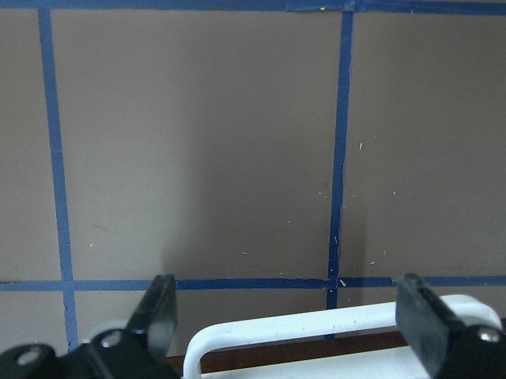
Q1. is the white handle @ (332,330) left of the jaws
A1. no

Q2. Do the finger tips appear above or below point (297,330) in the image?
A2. above

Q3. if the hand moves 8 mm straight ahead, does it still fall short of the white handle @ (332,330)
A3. yes

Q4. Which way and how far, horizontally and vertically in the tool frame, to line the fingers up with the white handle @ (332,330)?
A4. right: 25 mm, down: 37 mm

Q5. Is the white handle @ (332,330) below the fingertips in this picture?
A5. yes

